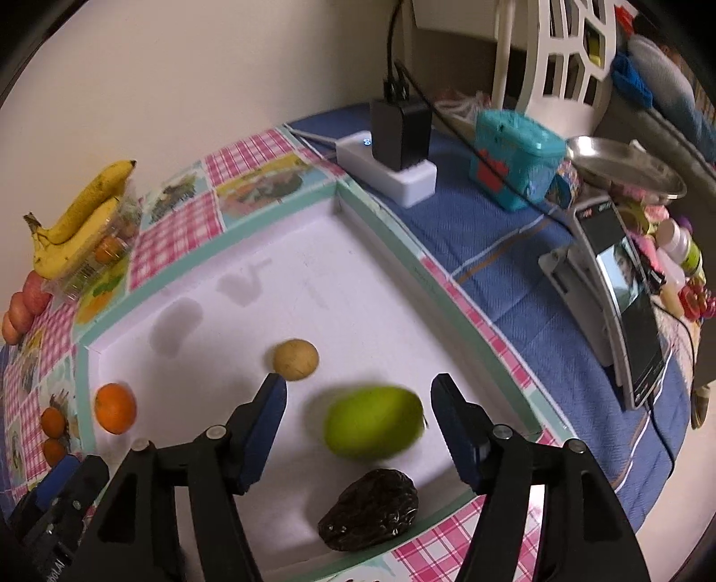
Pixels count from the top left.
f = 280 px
The distance separating the dark wrinkled fruit at pixel (x=369, y=515) and the green fruit at pixel (x=373, y=423) is roughly 47 mm.
From the lens, the dark wrinkled fruit at pixel (x=369, y=515) is about 101 mm away.
In the real scene, the small tan fruit at pixel (x=296, y=359) and the white tray at pixel (x=250, y=250) are separated by 117 mm, point to point.
Measured from the camera, the white tray at pixel (x=250, y=250) is 217 mm away.
The green fruit at pixel (x=373, y=423) has a depth from the camera of 118 mm.
Seen from the camera, the small tan fruit at pixel (x=296, y=359) lies at a depth of 148 mm.
Of point (x=305, y=492) and point (x=529, y=386), the one sitting further away is point (x=529, y=386).
